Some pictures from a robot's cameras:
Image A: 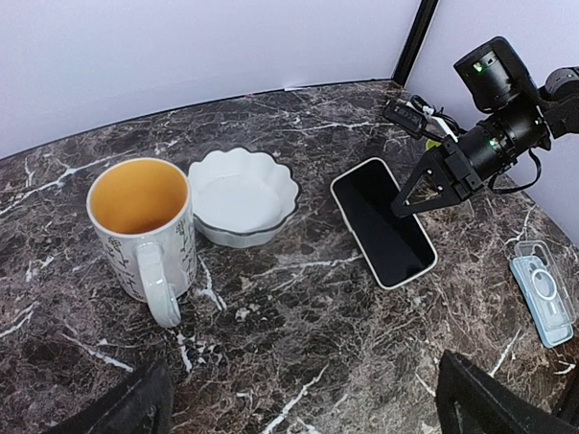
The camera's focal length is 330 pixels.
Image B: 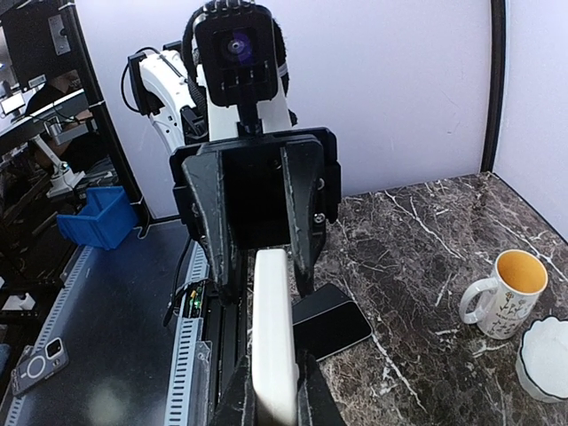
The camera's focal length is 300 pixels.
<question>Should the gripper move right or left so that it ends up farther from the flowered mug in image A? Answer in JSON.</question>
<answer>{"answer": "right"}</answer>
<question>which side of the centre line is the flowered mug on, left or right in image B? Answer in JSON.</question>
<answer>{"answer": "right"}</answer>
